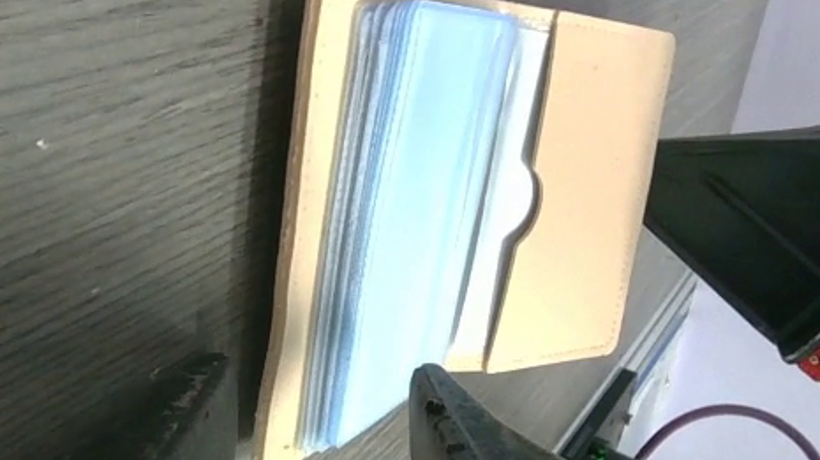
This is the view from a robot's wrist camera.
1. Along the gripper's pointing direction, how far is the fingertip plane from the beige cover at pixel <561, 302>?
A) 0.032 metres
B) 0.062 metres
B
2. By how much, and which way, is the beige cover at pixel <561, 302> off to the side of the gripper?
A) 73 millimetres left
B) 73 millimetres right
B
